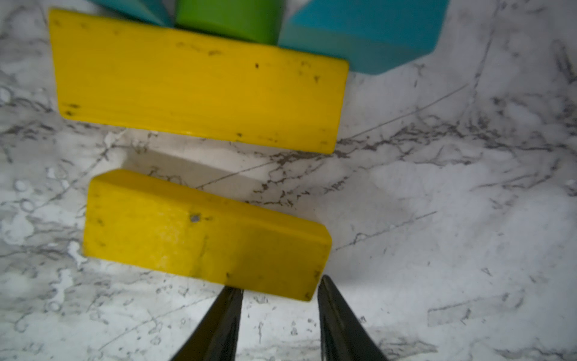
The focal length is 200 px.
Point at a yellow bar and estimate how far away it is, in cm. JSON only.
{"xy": [141, 75], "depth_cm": 6.1}
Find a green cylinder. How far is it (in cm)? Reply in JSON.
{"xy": [249, 20], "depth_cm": 6.1}
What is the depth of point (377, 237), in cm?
10.0
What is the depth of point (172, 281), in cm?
9.6
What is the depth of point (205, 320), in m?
0.068
